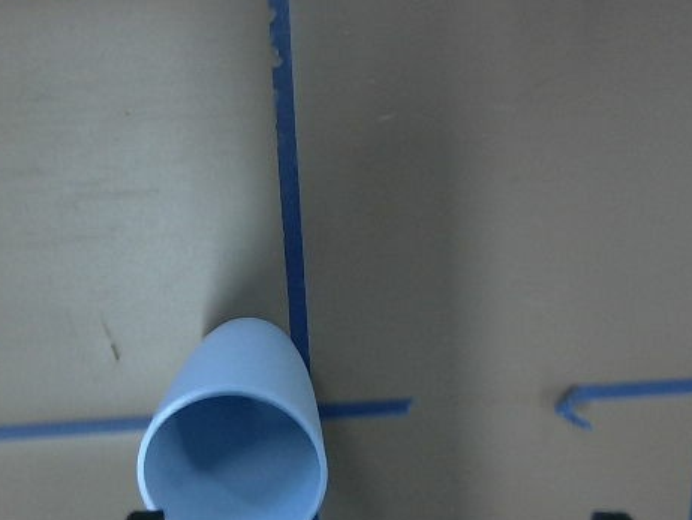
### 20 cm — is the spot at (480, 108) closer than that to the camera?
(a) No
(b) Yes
a

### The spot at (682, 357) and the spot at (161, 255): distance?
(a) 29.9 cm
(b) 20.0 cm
a

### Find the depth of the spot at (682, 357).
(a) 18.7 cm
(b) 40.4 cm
b

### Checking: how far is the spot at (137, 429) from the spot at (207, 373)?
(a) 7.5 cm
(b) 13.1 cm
b

